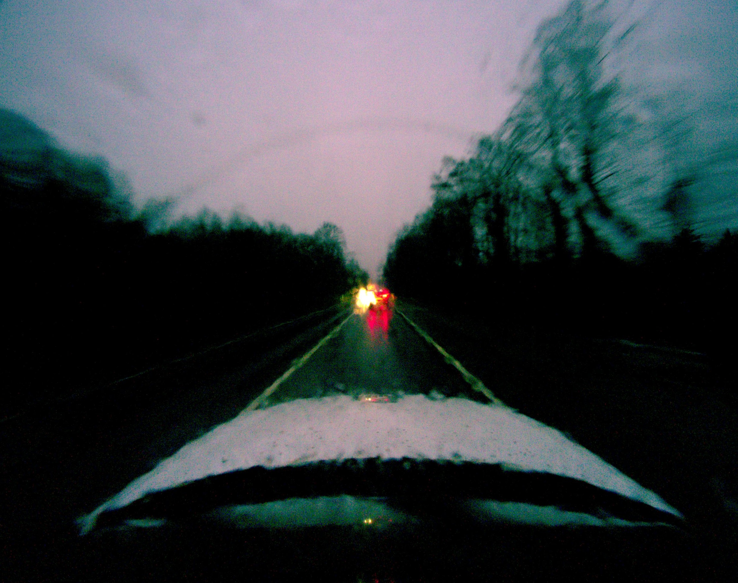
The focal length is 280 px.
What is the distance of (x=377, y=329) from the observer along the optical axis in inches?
940

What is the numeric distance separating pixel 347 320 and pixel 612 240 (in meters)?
12.8

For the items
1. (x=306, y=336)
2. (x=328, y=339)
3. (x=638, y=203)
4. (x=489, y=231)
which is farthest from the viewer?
(x=489, y=231)

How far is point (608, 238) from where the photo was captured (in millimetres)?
12555

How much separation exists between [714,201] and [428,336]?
16.2 meters

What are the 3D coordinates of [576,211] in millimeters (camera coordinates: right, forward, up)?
(10066, 13696, 3826)

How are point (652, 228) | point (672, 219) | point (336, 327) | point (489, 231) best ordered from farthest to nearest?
1. point (489, 231)
2. point (672, 219)
3. point (652, 228)
4. point (336, 327)

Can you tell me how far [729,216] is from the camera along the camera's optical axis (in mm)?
12669

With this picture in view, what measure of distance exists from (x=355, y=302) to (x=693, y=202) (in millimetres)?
21045

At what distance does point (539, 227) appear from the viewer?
50.5 ft

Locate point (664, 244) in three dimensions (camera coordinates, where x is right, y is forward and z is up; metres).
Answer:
(12.52, 11.90, 1.94)

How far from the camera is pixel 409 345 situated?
7.66 meters

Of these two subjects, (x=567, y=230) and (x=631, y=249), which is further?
(x=567, y=230)

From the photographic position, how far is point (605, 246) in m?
12.7

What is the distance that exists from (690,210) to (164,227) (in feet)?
110

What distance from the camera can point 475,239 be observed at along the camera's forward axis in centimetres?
2843

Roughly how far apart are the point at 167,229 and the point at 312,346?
21970 mm

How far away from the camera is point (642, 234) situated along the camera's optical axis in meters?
12.3

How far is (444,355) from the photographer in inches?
261

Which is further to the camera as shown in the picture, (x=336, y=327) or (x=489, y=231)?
(x=489, y=231)

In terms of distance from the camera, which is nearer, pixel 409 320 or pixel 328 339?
pixel 328 339

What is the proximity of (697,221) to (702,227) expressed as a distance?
2563 mm

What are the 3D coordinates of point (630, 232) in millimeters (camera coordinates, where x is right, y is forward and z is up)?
(11253, 12102, 2500)
